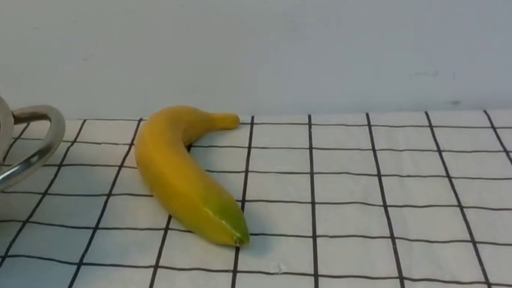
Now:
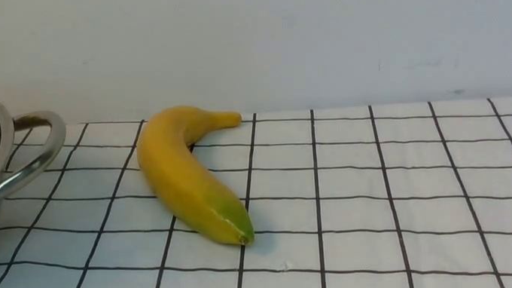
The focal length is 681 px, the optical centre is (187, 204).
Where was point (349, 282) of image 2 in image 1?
[342, 287]
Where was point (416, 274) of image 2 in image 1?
[408, 281]
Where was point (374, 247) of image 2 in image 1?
[368, 253]
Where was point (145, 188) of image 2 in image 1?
[142, 186]
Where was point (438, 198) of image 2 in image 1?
[432, 207]
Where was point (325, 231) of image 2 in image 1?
[320, 235]
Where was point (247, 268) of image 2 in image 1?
[241, 270]
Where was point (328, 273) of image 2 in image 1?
[322, 277]
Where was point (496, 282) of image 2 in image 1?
out of view
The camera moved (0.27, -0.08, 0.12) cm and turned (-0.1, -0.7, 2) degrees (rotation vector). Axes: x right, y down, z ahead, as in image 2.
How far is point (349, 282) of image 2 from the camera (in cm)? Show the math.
Match in image 1: (342, 287)
Lens distortion: small
Without the rotation = (342, 287) rotated by (0.1, 0.7, -2) degrees = (354, 280)
Shift in x = 354 - 349 = 5 px, too small to triangulate
Depth ≈ 36.1 cm
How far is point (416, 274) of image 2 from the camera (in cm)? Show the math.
Match in image 1: (408, 281)
Lens distortion: small
Without the rotation = (408, 281) rotated by (0.1, 0.7, -2) degrees = (420, 272)
Shift in x = 420 - 416 = 4 px, too small to triangulate
Depth ≈ 36.2 cm
